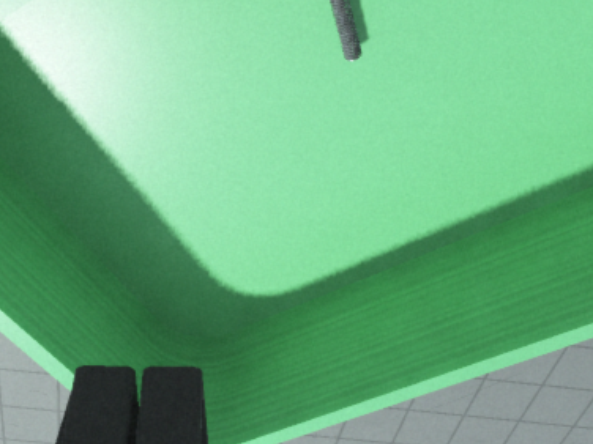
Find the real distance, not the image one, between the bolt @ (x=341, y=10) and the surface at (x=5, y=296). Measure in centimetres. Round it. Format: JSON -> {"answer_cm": 9}
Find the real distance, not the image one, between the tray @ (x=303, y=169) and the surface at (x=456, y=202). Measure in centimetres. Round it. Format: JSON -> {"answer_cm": 4}
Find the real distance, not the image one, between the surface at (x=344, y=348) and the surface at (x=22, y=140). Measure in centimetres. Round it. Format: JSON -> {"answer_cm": 9}
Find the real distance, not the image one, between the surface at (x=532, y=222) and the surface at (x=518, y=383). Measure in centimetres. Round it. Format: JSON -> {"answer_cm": 7}
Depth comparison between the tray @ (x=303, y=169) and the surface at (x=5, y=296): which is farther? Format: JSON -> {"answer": "tray @ (x=303, y=169)"}
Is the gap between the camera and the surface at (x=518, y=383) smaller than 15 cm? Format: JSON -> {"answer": false}
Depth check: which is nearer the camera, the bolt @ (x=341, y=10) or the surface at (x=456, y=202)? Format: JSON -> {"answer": "bolt @ (x=341, y=10)"}
